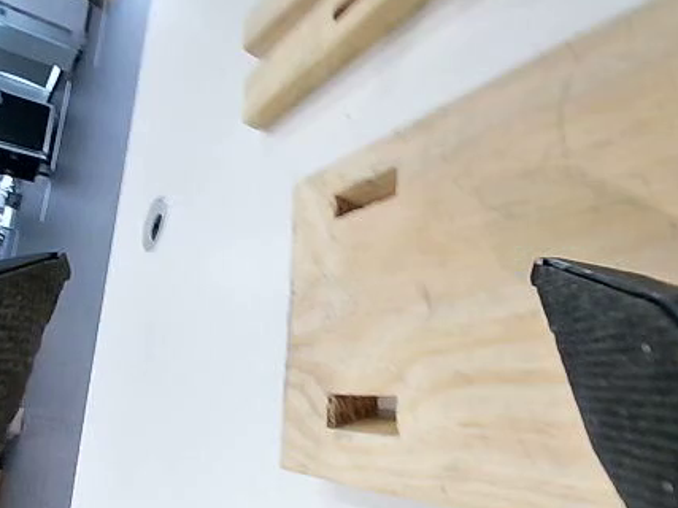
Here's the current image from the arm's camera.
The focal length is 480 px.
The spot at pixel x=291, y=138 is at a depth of 12.0 inches.
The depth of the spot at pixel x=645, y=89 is 5.0 inches.
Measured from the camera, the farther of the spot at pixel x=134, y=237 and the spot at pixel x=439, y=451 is the spot at pixel x=134, y=237.
